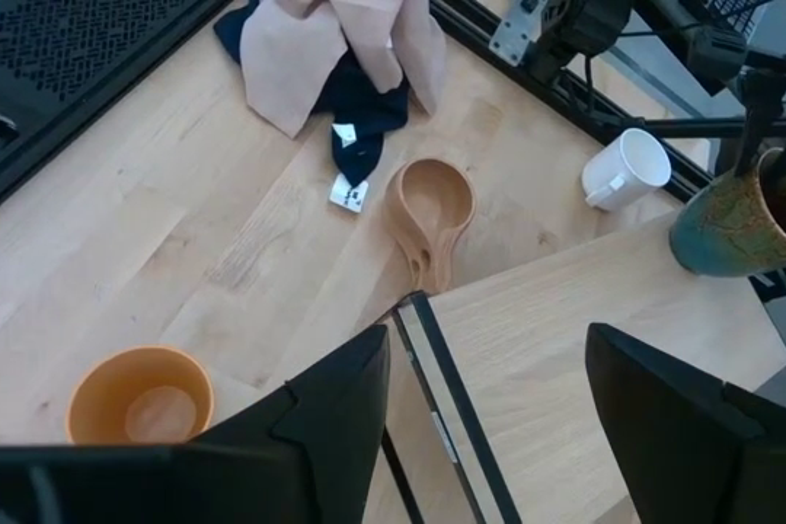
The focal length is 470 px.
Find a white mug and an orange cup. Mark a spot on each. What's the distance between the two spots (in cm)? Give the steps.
White mug: pixel (628, 165), depth ≈ 59.0 cm
Orange cup: pixel (140, 399), depth ≈ 36.7 cm
Offset across the image ≈ 52.1 cm
Depth offset = 59.0 - 36.7 = 22.3 cm
Distance = sqrt(offset across the image^2 + depth offset^2) = sqrt(52.1^2 + 22.3^2) = 56.7 cm
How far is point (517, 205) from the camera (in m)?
0.612
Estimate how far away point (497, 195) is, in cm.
60.4
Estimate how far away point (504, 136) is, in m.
0.645
